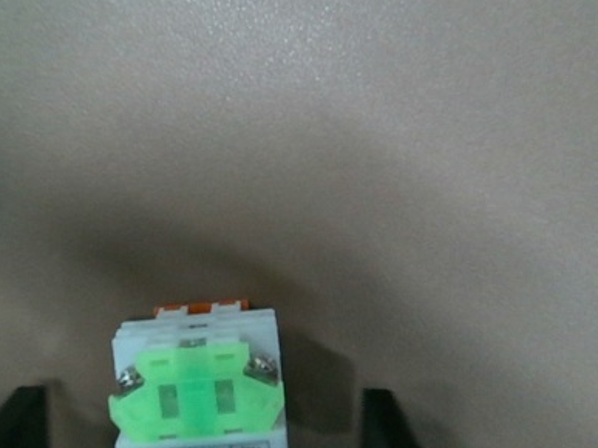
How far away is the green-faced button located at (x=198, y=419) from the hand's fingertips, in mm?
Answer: ~31 mm.
